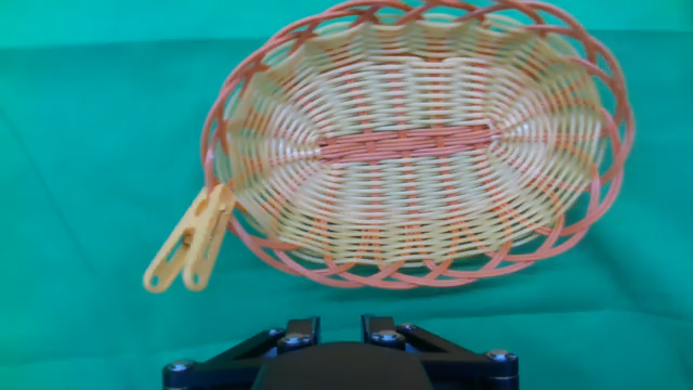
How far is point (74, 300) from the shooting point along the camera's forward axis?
0.999ft

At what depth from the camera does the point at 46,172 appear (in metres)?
0.292

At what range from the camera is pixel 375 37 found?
10.23 inches

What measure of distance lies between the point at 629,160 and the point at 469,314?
5.26 inches

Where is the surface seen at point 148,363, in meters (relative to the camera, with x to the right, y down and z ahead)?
(-0.127, 0.109, 0.312)

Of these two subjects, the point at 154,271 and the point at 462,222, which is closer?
the point at 154,271

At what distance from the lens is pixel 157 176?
0.962 ft

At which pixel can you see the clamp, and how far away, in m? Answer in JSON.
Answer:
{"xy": [191, 248], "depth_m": 0.223}

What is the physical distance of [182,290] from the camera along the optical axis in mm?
304

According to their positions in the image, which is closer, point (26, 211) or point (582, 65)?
point (582, 65)

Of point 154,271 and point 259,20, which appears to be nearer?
point 154,271

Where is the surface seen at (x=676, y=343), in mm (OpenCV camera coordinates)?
(209, 98, 313)

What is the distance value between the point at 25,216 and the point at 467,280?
0.865ft

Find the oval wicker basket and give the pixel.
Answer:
[606, 98]

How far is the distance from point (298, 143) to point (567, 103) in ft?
0.494

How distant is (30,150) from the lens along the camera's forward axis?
0.951ft

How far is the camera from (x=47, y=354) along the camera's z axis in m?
0.310

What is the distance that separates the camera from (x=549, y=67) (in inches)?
10.43

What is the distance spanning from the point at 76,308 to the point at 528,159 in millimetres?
288
